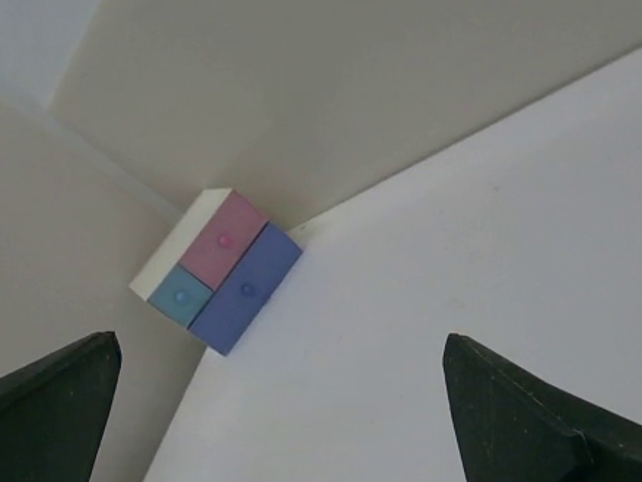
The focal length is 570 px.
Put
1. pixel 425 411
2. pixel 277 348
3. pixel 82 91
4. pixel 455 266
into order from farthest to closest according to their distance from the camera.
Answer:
pixel 82 91
pixel 277 348
pixel 455 266
pixel 425 411

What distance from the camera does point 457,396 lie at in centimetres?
13.6

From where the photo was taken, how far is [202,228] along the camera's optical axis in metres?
0.91

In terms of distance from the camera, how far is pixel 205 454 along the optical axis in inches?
30.44

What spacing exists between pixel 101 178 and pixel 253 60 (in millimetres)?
405

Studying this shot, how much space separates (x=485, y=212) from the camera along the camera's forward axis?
2.227 ft

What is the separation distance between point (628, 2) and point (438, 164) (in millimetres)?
293

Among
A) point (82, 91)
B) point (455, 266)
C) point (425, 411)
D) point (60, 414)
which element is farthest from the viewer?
point (82, 91)

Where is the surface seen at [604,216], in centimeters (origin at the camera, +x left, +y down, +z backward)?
(-26.2, -2.2, -53.8)

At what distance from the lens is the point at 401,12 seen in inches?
28.61

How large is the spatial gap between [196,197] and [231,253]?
0.22m

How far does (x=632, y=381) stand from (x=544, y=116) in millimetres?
402

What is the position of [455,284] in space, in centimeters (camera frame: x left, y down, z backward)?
(-14.7, 4.8, -62.9)

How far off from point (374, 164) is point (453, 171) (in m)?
0.17

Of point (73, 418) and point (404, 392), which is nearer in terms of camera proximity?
point (73, 418)

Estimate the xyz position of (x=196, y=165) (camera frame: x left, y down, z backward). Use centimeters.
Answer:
(22.7, -13.6, -104.3)

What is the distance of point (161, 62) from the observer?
0.89 meters

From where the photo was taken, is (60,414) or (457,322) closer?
(60,414)

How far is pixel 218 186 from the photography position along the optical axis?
1066 mm

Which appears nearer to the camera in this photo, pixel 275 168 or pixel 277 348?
pixel 277 348

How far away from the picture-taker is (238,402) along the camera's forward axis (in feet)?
2.63

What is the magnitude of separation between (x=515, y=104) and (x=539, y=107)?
0.138 ft

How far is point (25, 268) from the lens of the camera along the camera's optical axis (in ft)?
2.97
